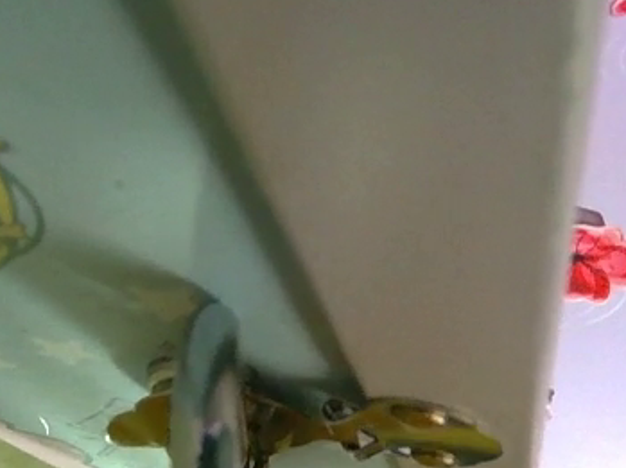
what depth is point x=555, y=415 at
(Unit: cm) Number only. 64.0
At what distance from the camera does point x=323, y=305 appear? (Unit: cm) Number only. 6.7
How far off is point x=388, y=359 from whoever took this picture? (Unit: cm) Number only. 7.3
How do point x=616, y=368 and point x=207, y=384 compare, which is closer to the camera? point x=207, y=384
Based on this photo, what's the distance between point x=386, y=390 and point x=388, y=359? (Unit: cm) Number only. 0.6
Is the separation between point x=173, y=278 and the camera under 8 cm? Yes.
What's the distance between point x=323, y=305 and point x=616, y=368? (Unit: cm) Number only. 63.8
